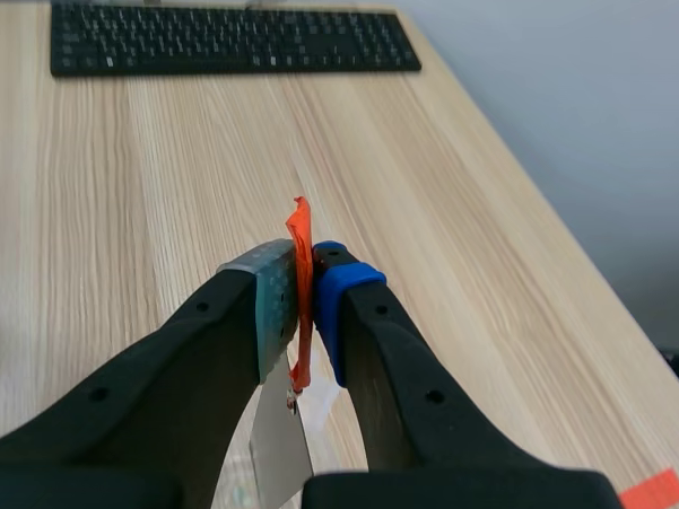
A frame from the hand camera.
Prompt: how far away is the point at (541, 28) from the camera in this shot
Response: ~58.1 centimeters

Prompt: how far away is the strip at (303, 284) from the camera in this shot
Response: ~12.3 centimeters

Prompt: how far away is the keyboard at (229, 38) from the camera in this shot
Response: ~50.4 centimeters

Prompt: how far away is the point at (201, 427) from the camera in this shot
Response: ~8.3 centimeters

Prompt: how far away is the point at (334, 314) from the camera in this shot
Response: ~10.5 centimeters

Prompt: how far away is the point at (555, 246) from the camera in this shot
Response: ~43.2 centimeters

